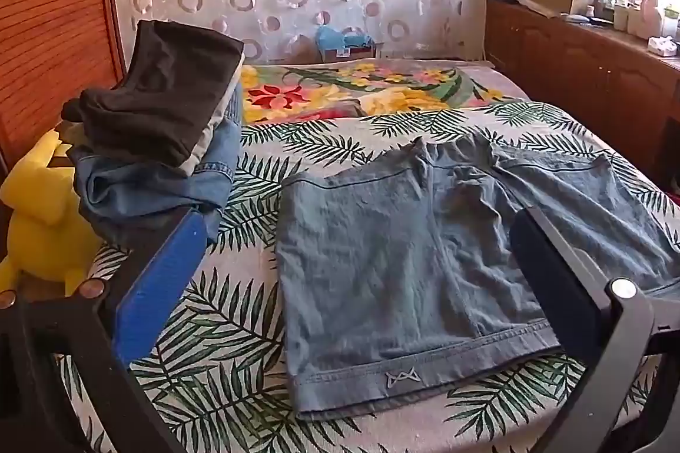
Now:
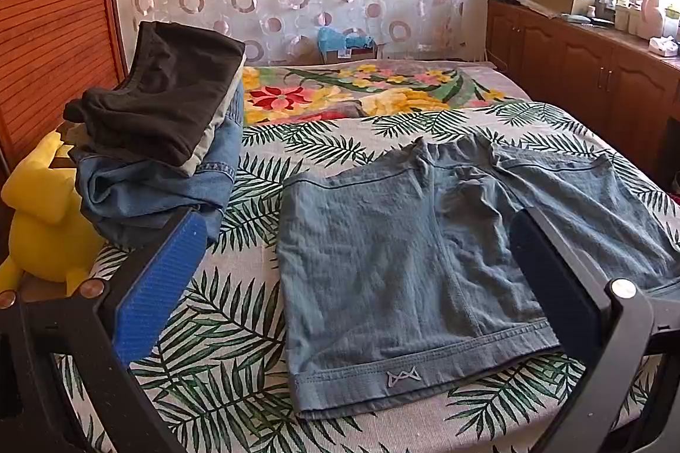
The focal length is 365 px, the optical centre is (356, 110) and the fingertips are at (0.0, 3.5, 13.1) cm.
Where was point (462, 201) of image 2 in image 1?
[461, 201]
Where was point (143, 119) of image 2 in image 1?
[142, 119]
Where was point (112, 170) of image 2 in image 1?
[110, 170]
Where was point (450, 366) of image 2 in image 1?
[449, 367]
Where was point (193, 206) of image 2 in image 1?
[192, 206]
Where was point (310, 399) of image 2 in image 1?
[309, 401]
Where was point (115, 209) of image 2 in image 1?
[113, 210]
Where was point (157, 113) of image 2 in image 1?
[156, 113]
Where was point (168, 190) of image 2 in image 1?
[167, 190]
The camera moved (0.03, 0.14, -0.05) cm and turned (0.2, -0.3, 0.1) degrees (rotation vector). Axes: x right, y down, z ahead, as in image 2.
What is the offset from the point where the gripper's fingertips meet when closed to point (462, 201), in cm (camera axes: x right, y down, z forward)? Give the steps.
Match in image 1: (461, 201)
Lens distortion: small
Corrected for the turn = (461, 201) rotated by (-0.2, 0.3, -0.1) degrees = (463, 202)
Disparity in x = 463 - 462 = 1 px, too small to triangulate
Depth ~ 36.8 cm
Right of the camera ~ 11.2 cm
Down from the camera ~ 9.7 cm
Offset = (right, down, depth) - fingertips = (11.2, 9.7, 36.8) - (0.0, 3.5, 13.1) = (11.2, 6.2, 23.7) cm
Between the fingers? no
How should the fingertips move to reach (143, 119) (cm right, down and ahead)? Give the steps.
Match in image 1: (142, 119)
Lens distortion: too large to triangulate
Depth ~ 29.0 cm
Right of the camera ~ -19.3 cm
Down from the camera ~ 0.8 cm
Offset = (right, down, depth) - fingertips = (-19.3, 0.8, 29.0) - (0.0, 3.5, 13.1) = (-19.3, -2.7, 15.9) cm
Between the fingers? no
